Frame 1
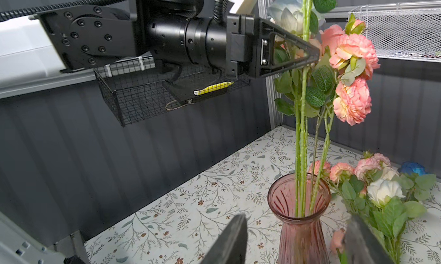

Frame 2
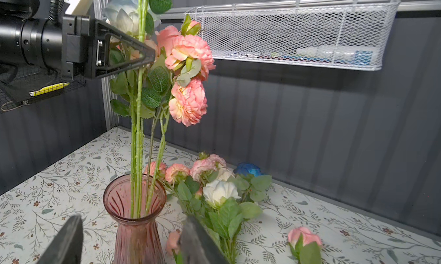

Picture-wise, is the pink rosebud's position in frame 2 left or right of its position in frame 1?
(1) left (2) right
(1) left
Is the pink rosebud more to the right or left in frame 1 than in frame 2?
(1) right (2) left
(1) right
